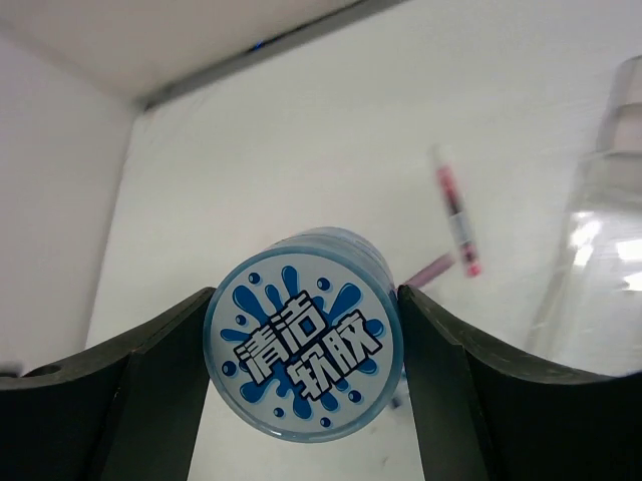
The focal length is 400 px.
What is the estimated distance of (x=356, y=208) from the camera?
0.440 meters

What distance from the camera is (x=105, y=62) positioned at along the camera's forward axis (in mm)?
651

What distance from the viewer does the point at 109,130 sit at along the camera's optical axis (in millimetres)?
759

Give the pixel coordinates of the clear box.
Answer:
[602,230]

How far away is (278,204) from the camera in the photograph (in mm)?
504

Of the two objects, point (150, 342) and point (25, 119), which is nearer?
point (150, 342)

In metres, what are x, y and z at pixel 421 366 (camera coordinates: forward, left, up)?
(0.109, -0.027, -0.034)

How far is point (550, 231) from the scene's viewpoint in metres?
0.331

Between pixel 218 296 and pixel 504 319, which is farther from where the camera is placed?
pixel 504 319

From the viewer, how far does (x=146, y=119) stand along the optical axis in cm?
75.1

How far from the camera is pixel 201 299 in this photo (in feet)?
0.417

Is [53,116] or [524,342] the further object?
[53,116]

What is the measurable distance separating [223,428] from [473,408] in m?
0.448

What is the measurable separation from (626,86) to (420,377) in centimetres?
35.9

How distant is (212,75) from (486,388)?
0.713 meters

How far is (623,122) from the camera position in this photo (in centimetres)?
32.3

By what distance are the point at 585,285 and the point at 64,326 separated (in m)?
0.741

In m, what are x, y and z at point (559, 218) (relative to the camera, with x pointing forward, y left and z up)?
(0.330, -0.198, 0.021)
